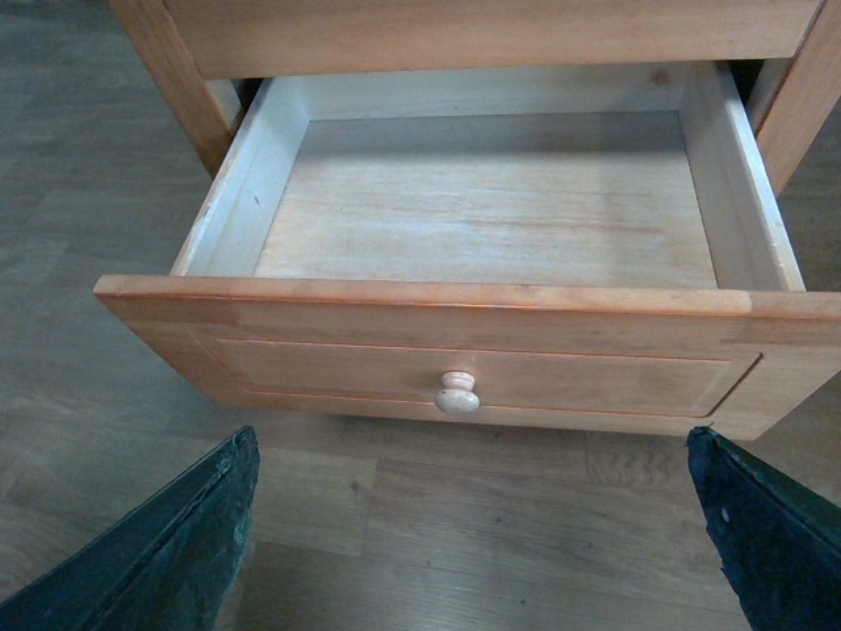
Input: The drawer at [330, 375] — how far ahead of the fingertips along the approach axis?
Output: 180 mm.
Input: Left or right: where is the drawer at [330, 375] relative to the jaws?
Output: Left.
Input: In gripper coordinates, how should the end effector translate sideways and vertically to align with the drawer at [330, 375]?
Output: Left by 63 mm, then down by 115 mm.
